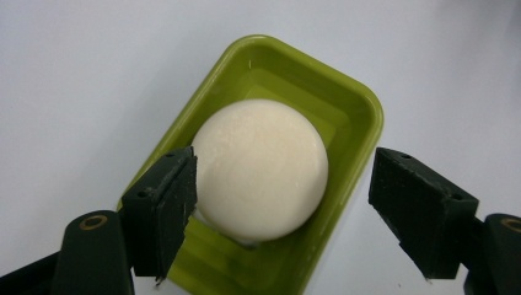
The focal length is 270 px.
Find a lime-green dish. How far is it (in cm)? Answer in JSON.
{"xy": [263, 70], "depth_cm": 16.4}
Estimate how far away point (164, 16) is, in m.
0.192
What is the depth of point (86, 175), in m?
0.159
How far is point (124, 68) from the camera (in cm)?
18.0
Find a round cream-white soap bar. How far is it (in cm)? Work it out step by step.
Position in the image: (259, 150)
Endpoints: (256, 100), (267, 239)
Apparent size = √((267 - 256)² + (239 - 100)²) = 139 px
True size ≈ 6.6 cm
Depth = focal length · true size / apparent size = 270 · 6.6 / 139 = 12.8 cm
